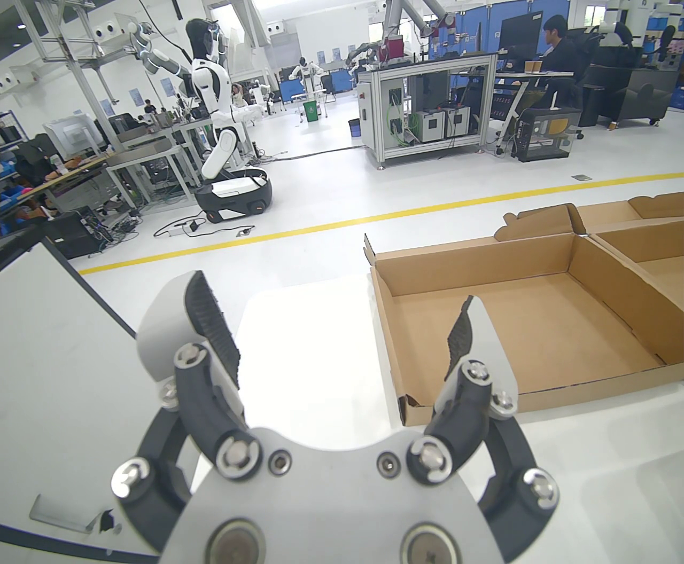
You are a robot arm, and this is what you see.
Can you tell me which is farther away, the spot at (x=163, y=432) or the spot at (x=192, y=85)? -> The farther one is the spot at (x=192, y=85).
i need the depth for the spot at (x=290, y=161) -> I'd estimate 3.67m.
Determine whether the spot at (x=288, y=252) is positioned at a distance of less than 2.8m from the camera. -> yes
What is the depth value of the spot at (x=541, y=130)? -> The camera is 2.30m from the spot at (x=541, y=130).
